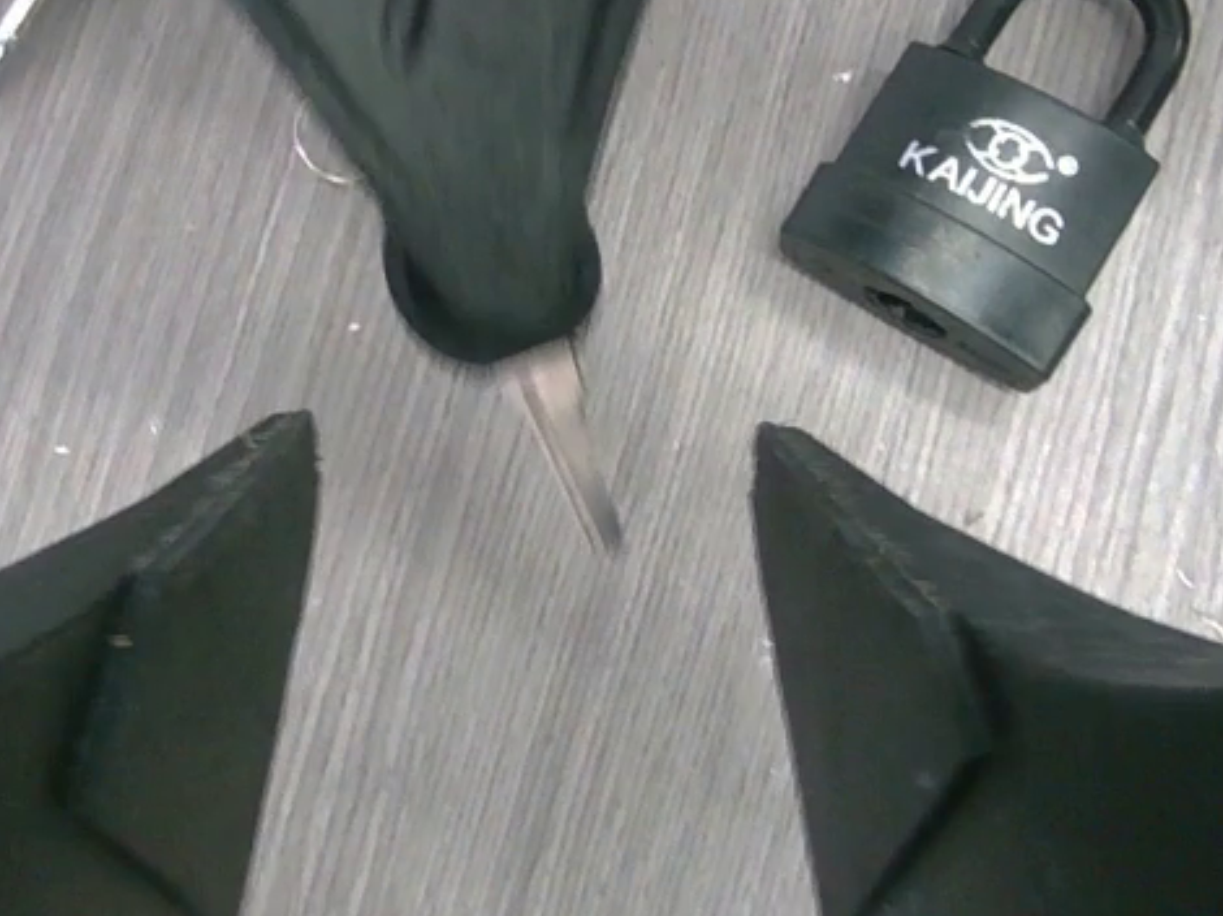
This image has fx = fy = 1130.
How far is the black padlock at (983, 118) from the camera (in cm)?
20.9
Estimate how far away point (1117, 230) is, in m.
0.206
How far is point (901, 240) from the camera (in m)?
0.207
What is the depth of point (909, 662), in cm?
8.7
